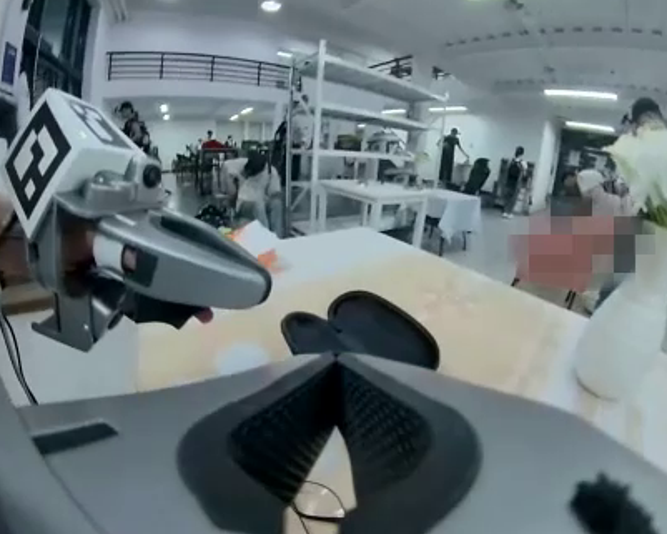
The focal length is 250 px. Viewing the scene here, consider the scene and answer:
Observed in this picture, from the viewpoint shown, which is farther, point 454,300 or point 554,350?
point 454,300

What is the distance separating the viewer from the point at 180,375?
0.255 m

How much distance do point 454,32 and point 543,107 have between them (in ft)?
10.819

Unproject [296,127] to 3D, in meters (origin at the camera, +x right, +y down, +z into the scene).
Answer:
(-0.424, -1.555, 2.511)

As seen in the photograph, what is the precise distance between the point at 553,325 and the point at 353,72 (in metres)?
2.659

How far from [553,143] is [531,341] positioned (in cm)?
678.1

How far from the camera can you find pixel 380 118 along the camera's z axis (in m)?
2.381

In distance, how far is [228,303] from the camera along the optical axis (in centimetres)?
14.6

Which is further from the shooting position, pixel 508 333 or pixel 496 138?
pixel 496 138

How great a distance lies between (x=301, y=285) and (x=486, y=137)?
21.554ft

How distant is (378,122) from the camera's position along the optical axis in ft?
8.892

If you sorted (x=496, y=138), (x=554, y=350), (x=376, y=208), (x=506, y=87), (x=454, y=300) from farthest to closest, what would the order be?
(x=496, y=138) > (x=506, y=87) > (x=376, y=208) > (x=454, y=300) > (x=554, y=350)

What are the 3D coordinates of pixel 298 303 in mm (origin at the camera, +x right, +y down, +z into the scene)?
(-56, 60, 405)

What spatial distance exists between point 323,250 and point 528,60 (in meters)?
5.010

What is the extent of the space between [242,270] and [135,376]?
0.232m

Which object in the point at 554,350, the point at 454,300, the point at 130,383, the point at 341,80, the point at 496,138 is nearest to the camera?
the point at 130,383

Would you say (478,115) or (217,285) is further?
(478,115)

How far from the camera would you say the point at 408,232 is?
10.788 feet

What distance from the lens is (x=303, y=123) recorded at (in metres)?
2.460

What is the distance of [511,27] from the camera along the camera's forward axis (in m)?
1.880

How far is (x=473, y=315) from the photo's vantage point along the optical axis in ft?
1.226

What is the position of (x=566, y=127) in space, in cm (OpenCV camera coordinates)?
(531.7, -297.4, 379.2)

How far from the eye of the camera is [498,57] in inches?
109.85
